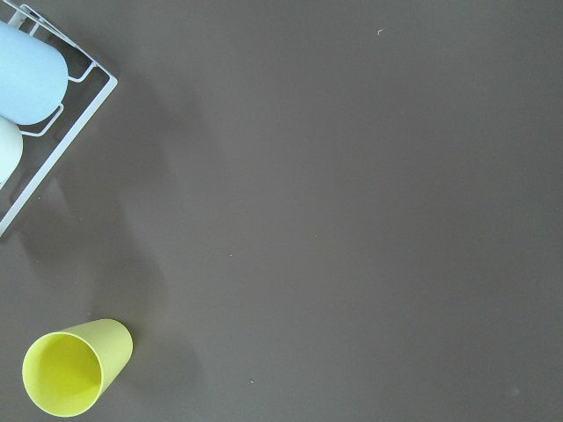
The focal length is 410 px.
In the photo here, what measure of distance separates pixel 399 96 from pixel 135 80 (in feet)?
0.896

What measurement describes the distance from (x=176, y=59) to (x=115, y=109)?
0.274ft

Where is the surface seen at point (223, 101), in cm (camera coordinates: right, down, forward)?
(-6.1, -11.6, 42.3)

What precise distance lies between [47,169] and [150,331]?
8.15 inches

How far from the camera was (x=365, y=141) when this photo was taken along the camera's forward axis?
41.1 cm

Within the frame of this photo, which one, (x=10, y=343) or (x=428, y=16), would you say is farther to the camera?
(x=10, y=343)

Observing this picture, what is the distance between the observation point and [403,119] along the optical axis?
0.407 m

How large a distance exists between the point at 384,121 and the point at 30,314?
1.408ft

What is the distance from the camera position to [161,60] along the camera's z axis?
42.8 cm

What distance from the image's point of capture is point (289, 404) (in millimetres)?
421

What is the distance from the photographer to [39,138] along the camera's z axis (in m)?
0.441

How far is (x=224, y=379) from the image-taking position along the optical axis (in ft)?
1.399

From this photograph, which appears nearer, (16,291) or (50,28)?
(50,28)

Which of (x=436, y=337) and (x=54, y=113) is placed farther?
(x=54, y=113)

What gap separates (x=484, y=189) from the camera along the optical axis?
40.1cm

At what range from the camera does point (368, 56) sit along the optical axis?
1.344 ft

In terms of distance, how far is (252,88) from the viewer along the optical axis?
0.420 meters

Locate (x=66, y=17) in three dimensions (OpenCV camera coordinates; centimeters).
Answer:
(-23.1, -21.1, 43.7)

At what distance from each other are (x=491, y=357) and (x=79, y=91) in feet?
1.649

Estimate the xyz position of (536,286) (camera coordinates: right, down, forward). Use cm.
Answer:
(24.8, 7.1, 39.9)

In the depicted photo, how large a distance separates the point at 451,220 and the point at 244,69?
25.9 centimetres
